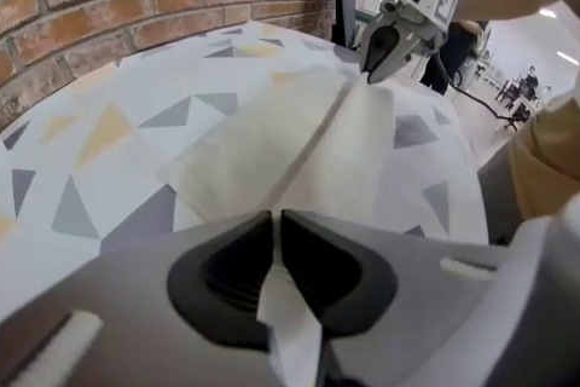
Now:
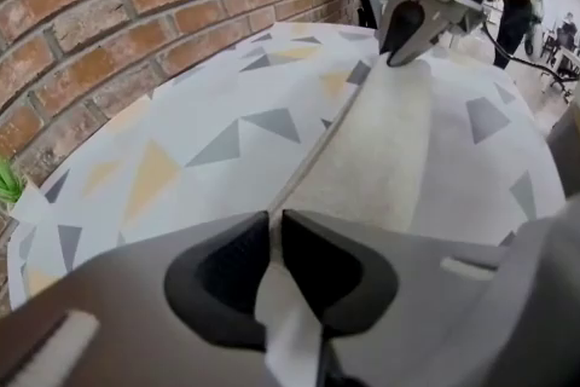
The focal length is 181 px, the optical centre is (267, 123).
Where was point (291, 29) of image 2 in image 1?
[262, 29]
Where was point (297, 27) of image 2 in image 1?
[268, 28]
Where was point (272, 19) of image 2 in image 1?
[247, 17]
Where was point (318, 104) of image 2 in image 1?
[264, 95]
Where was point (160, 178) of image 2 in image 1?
[114, 134]
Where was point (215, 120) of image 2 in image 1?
[172, 93]
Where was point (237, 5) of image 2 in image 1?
out of view
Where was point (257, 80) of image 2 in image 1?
[217, 67]
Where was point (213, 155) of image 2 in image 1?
[164, 121]
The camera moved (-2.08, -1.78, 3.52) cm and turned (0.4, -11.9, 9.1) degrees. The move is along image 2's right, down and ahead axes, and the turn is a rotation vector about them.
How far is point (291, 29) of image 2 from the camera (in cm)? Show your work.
Match in image 1: (262, 29)
Lens distortion: too large to triangulate
Depth by eye ~ 44.1 cm
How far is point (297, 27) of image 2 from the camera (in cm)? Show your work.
Match in image 1: (268, 28)
Lens distortion: too large to triangulate
Depth by eye ~ 44.8 cm
